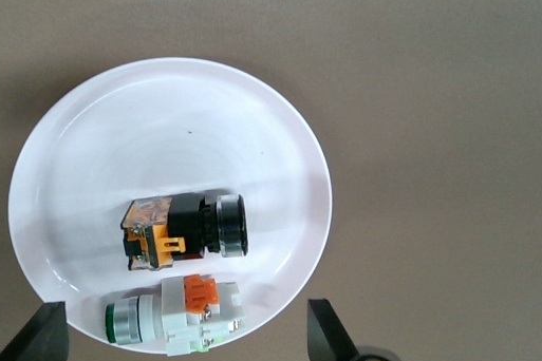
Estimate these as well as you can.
Point to any orange switch, then give the depth in cm. Return JSON. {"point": [182, 232], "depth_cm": 21.7}
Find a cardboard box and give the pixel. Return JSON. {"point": null}
